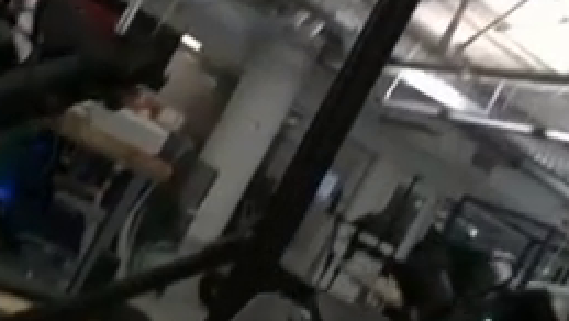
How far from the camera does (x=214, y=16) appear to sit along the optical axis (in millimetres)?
4953

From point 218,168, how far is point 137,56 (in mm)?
4283

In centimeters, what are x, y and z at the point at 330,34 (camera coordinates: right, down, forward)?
(31.7, -89.9, 523.0)

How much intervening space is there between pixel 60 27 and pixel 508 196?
5.035 metres

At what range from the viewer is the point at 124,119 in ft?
8.200

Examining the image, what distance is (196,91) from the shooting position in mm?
4949

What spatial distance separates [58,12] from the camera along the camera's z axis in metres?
0.711

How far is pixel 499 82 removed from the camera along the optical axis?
528.1 centimetres

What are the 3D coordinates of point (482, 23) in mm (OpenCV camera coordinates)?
(1348, -936, 5077)

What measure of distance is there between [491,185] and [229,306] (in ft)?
15.851

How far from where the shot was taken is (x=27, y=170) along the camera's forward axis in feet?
9.449

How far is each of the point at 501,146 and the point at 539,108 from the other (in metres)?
0.372

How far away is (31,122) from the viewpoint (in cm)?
69.9

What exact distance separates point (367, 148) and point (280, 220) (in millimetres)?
4573

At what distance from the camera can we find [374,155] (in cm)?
533.7

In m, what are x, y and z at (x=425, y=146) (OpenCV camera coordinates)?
(1.026, -0.096, 5.372)

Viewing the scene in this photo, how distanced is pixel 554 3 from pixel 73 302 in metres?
4.290

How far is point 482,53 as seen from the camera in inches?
201.61
